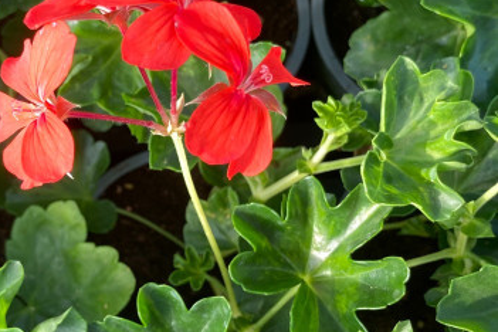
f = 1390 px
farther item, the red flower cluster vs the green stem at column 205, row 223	green stem
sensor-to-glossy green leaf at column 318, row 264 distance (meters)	0.56
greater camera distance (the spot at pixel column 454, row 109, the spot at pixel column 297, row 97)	spot at pixel column 297, row 97
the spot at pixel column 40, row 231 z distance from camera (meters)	0.65
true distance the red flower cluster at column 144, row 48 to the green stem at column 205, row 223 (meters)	0.11
